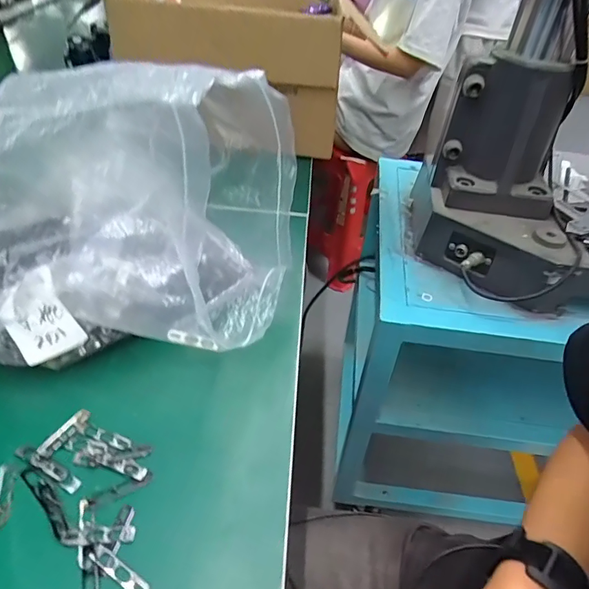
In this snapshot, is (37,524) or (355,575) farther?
(355,575)

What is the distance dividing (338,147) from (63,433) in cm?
122.7

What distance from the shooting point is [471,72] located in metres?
0.629

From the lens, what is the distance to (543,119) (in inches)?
26.18

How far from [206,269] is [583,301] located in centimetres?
52.8

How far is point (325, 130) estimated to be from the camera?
0.676 meters

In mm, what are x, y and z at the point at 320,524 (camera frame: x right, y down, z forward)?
(29, 255, 467)

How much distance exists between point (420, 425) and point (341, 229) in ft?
2.870

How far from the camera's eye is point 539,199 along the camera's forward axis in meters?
0.666

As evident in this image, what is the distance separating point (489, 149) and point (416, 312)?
306 millimetres

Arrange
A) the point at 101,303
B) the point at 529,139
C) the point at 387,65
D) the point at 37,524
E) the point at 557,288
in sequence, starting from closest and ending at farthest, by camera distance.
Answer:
1. the point at 37,524
2. the point at 101,303
3. the point at 557,288
4. the point at 529,139
5. the point at 387,65

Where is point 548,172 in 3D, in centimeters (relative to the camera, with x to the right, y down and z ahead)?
(41.5, -19.6, 72.2)

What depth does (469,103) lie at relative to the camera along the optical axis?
0.656 m

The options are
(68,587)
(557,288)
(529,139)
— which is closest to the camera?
(68,587)

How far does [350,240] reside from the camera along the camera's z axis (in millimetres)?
1517

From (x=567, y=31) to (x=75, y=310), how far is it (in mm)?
684

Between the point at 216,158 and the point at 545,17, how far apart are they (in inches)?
19.56

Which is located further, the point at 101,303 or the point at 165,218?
the point at 165,218

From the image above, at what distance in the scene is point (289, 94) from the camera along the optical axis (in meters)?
0.640

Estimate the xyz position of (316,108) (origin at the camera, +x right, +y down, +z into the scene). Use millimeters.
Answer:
(33, -256, 645)

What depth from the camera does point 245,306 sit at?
403mm

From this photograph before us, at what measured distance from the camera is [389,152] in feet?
4.639
